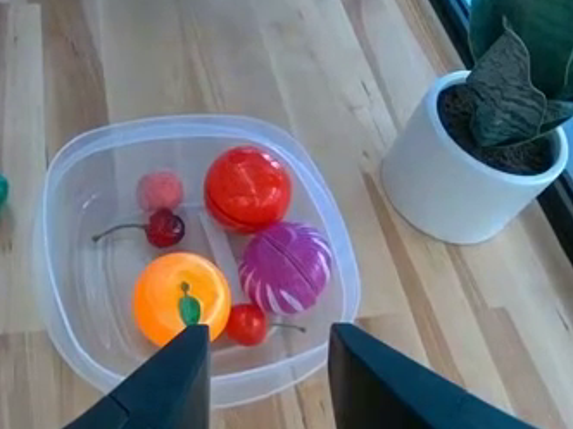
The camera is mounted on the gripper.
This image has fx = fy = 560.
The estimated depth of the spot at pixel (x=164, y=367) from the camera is eight centimetres.
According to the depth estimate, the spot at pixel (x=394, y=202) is forty-two centimetres from the camera.
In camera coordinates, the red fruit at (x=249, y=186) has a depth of thirty-two centimetres.
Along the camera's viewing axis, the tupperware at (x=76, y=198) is thirty-five centimetres out.
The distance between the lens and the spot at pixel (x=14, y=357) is twenty-eight centimetres.
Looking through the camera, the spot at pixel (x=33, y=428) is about twenty-seven centimetres away.
